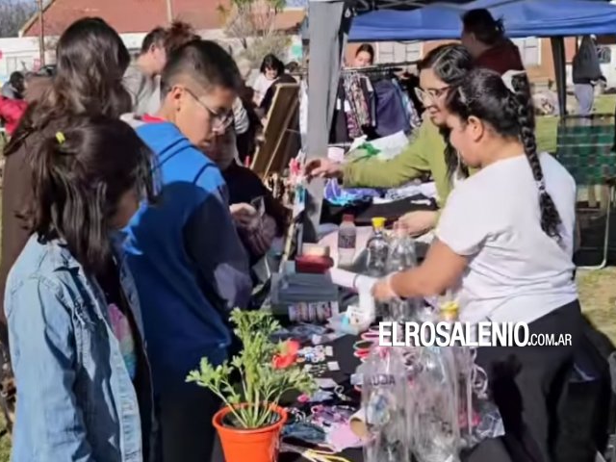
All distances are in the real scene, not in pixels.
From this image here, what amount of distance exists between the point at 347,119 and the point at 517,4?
2.43 metres

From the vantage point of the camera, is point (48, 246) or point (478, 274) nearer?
point (48, 246)

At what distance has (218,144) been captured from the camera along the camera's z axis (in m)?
2.54

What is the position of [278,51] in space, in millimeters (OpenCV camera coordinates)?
(-893, -5463, 26158)

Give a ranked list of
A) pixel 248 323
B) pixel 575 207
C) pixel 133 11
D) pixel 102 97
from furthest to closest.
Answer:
pixel 133 11 > pixel 102 97 > pixel 575 207 > pixel 248 323

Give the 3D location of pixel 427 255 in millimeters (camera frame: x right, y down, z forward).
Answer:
(284, 58, 2039)

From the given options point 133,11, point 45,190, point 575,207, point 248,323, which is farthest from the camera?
point 133,11

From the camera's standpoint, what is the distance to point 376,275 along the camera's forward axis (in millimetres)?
2892

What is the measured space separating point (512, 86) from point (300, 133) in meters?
5.13

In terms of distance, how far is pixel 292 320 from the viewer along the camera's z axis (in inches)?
108

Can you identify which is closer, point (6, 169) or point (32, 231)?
point (32, 231)

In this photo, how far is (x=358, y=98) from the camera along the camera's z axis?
9.37 m

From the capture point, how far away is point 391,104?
9.61m

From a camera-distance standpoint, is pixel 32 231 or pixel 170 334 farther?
pixel 170 334

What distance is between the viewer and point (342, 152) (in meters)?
5.71

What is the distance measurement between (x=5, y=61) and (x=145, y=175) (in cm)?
2716

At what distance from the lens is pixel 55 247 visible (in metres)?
1.47

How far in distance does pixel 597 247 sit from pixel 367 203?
2.77 metres

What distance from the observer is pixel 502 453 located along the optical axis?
5.64 ft

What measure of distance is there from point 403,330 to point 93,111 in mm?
814

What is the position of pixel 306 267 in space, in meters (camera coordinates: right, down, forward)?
(0.00, 0.12, 2.96)

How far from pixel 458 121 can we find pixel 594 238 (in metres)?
5.47

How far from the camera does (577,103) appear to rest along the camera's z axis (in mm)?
13243
